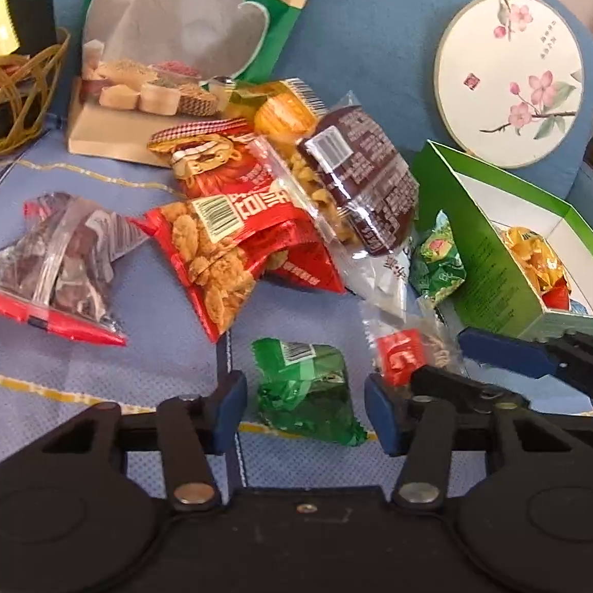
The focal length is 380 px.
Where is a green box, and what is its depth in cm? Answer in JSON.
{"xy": [485, 304], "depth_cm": 25.5}
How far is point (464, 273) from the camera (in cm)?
26.3
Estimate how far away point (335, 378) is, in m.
0.146
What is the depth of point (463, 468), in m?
0.176
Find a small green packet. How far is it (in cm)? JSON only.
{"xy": [303, 396], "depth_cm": 14.0}
